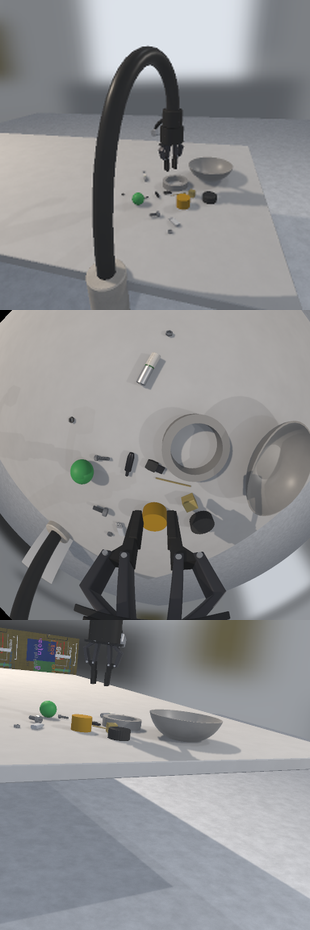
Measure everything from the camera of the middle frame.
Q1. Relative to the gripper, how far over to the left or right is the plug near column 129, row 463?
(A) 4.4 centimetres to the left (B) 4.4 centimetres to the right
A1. (A)

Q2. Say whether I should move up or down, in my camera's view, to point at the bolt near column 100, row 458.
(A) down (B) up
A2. (B)

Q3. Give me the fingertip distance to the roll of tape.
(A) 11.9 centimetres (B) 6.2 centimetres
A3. (A)

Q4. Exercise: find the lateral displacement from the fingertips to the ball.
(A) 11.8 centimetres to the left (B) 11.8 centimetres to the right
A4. (A)

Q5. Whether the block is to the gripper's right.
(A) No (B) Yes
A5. (B)

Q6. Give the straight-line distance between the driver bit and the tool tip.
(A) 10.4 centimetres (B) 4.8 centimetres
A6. (A)

